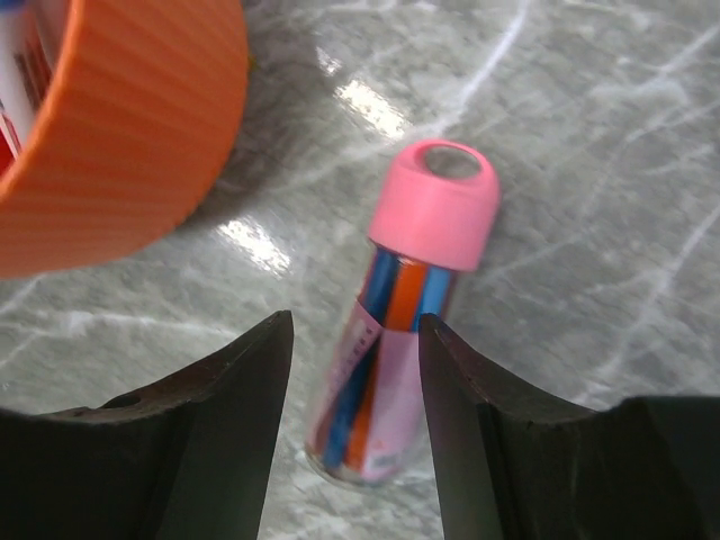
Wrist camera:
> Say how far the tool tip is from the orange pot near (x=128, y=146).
0.083 m
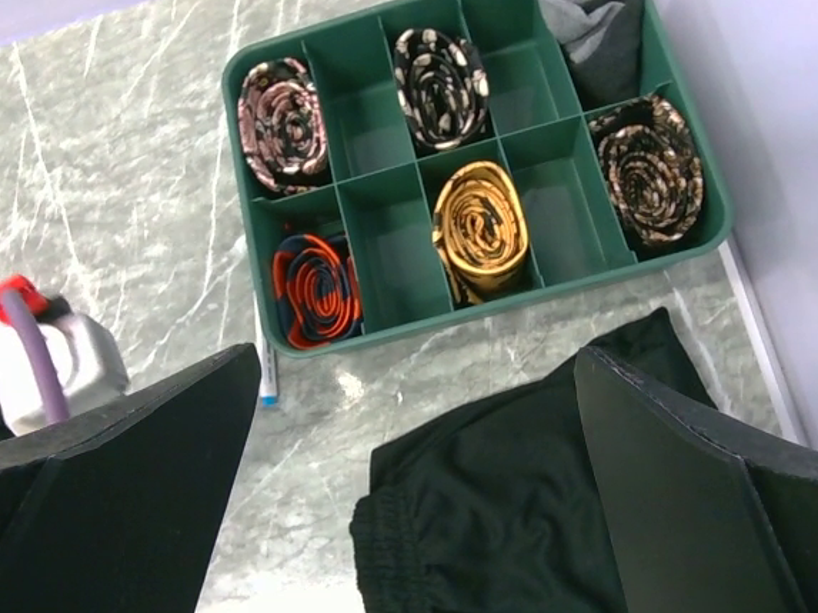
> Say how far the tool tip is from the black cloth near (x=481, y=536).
0.270 m
